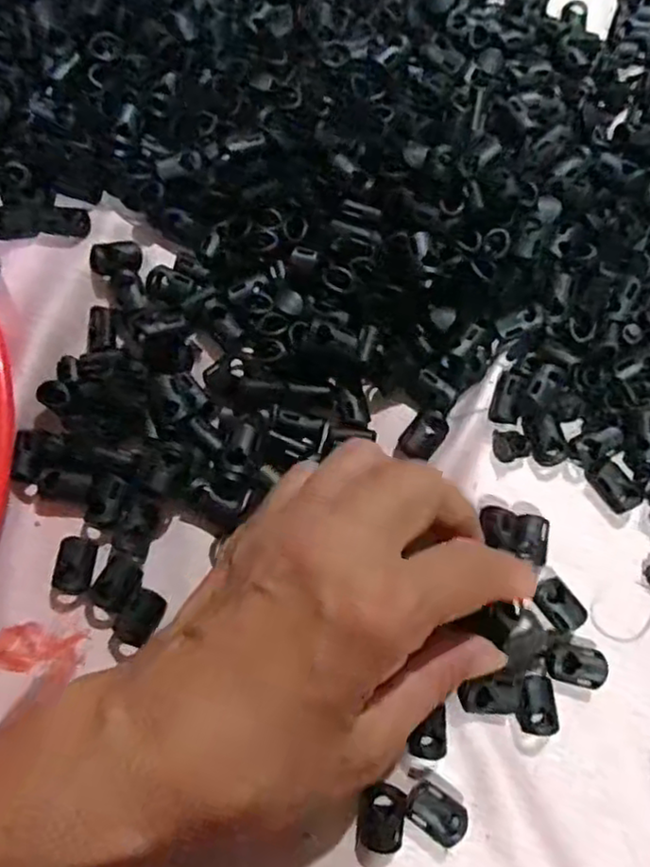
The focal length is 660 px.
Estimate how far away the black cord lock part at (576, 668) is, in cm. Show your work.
Edge pixels: (545, 655), (608, 674)
Physical span ≈ 2.4 cm
Apparent span = √((608 − 545)² + (674 − 655)²) = 66 px
Distance from the camera = focal length × physical span / apparent span = 660 × 2.4 / 66 = 24.0 cm
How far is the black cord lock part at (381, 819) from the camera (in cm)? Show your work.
Edge pixels: (386, 782), (376, 853)
Physical span ≈ 2.5 cm
Apparent span = √((386 − 376)² + (853 − 782)²) = 72 px
Distance from the camera = focal length × physical span / apparent span = 660 × 2.5 / 72 = 22.9 cm
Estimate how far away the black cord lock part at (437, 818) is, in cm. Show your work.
Edge pixels: (409, 793), (464, 835)
Physical span ≈ 2.4 cm
Apparent span = √((464 − 409)² + (835 − 793)²) = 69 px
Distance from the camera = focal length × physical span / apparent span = 660 × 2.4 / 69 = 23.0 cm
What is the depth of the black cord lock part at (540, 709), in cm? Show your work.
Edge pixels: (531, 674), (539, 736)
Physical span ≈ 2.3 cm
Apparent span = √((539 − 531)² + (736 − 674)²) = 63 px
Distance from the camera = focal length × physical span / apparent span = 660 × 2.3 / 63 = 24.1 cm
